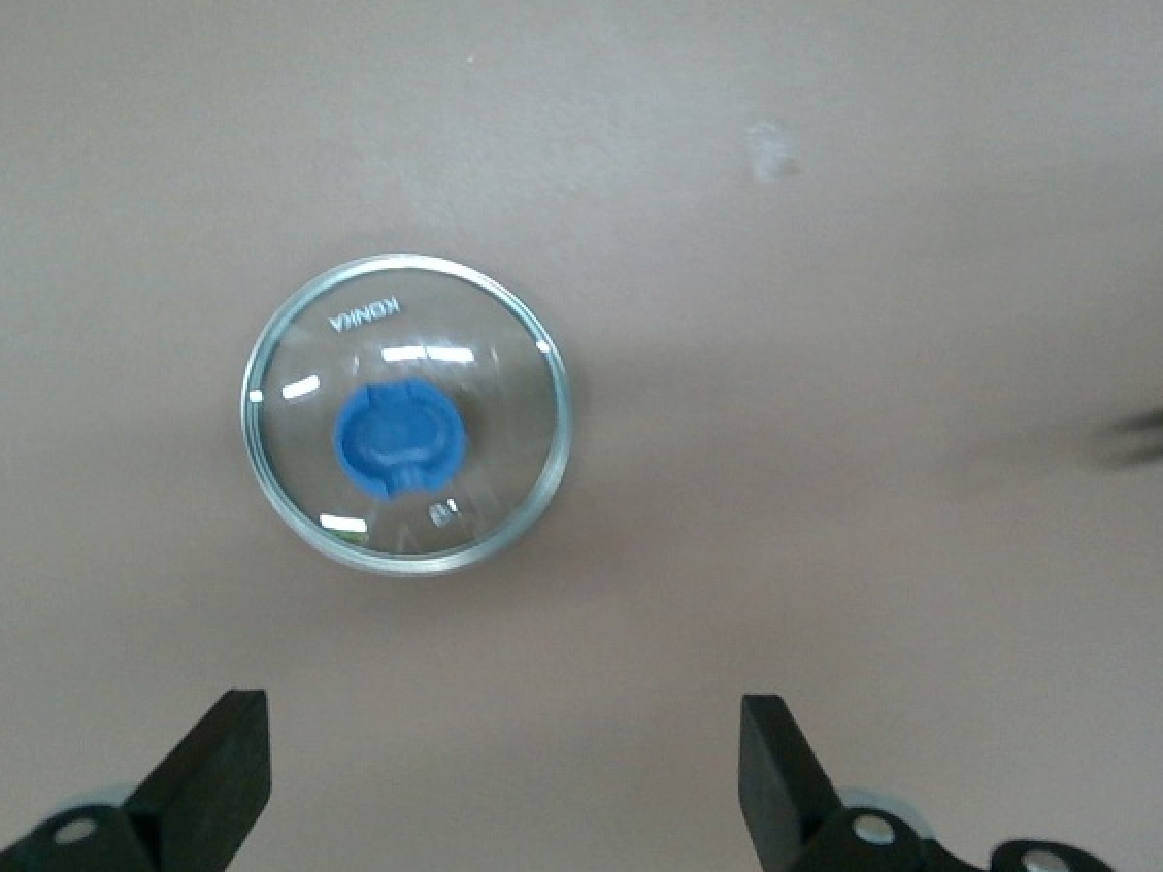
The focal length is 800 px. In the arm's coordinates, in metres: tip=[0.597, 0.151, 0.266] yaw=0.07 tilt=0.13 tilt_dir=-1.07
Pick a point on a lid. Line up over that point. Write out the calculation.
Lid: pixel (493, 378)
Where the gripper would land: (511, 419)
Error right in the image ≈ -0.008 m
Error up in the image ≈ 0.023 m
Image right, in the arm's axes = (cos(yaw), sin(yaw)) = (cos(0.07), sin(0.07)) = (0.998, 0.070)
Image up, in the arm's axes = (-sin(yaw), cos(yaw)) = (-0.070, 0.998)
Move = error right × image right + error up × image up = -0.008 × (0.998, 0.070) + 0.023 × (-0.070, 0.998) = (-0.010, 0.022) m
Target = tip + move = (0.597, 0.151) + (-0.010, 0.022) = (0.587, 0.173) m
Distance to move = √((-0.010)² + 0.022²) = 0.024 m
Lined up to begin with (within 0.02 m)? 0.024 ≥ 0.02, so no
